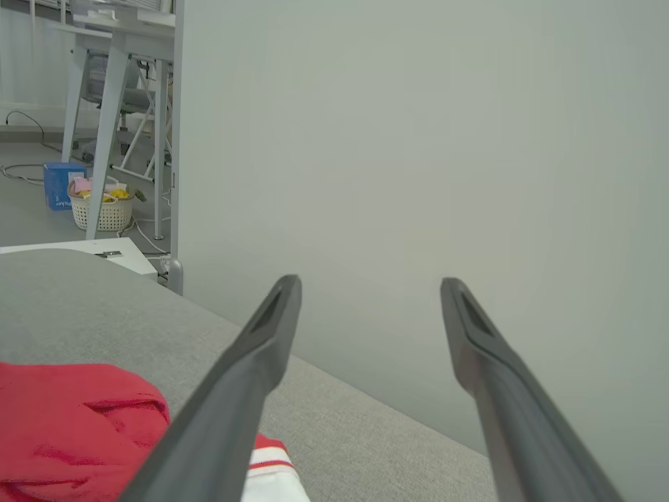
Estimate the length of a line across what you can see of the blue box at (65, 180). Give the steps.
Physical span ≈ 20.8 cm
Edges: (65, 162), (65, 208)
Apparent span = 208 - 162 = 46 px
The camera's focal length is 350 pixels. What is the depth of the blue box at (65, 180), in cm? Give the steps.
Depth = focal length * physical span / apparent span = 350 * 20.8 / 46 = 158.3 cm
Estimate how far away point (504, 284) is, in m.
0.486
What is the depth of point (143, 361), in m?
0.377
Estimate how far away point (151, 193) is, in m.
1.956
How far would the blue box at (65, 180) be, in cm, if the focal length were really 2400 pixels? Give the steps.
Depth = focal length * physical span / apparent span = 2400 * 20.8 / 46 = 1085.2 cm
